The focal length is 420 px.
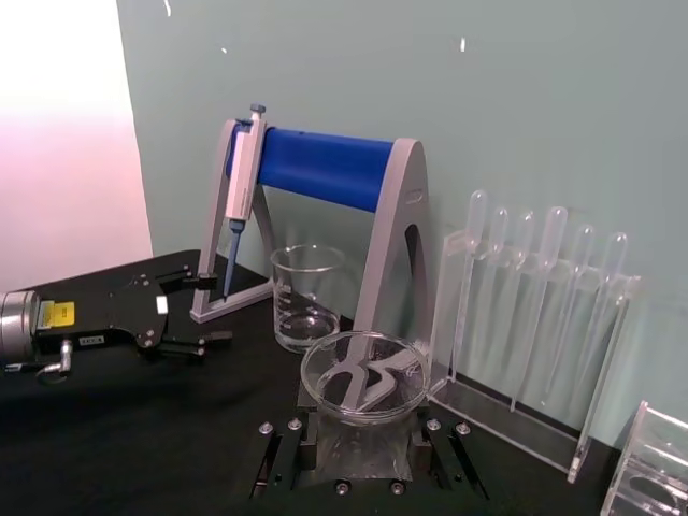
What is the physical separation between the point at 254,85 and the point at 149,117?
1.282ft

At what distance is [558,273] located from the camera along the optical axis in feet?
1.130

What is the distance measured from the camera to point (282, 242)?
2.299 feet

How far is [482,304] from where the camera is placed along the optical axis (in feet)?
1.505

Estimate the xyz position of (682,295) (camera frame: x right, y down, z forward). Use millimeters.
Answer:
(276, 30, 339)

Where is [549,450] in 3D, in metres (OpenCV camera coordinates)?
(0.195, 0.180, 0.392)

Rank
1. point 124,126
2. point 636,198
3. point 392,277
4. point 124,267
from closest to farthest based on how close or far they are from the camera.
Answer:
point 636,198
point 392,277
point 124,267
point 124,126

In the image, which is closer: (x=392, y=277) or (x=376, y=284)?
(x=376, y=284)

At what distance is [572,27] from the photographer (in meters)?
0.345

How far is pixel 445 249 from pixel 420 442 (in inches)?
10.89

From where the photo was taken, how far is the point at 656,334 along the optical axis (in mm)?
359

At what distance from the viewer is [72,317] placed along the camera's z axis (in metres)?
0.340

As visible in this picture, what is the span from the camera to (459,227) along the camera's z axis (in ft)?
1.528

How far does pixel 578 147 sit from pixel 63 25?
96.1 centimetres

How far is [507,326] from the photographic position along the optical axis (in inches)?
17.55

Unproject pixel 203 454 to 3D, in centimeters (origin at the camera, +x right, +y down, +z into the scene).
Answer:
(-12.5, 17.9, 38.3)

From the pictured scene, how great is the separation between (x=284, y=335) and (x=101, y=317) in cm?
23.0

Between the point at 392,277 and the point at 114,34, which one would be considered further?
the point at 114,34

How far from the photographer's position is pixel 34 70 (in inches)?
32.40

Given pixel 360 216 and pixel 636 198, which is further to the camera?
pixel 360 216

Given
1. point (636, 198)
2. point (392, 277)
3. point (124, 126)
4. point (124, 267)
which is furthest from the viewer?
point (124, 126)

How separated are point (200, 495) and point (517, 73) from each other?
45.8 cm

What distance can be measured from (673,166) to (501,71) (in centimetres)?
16.4
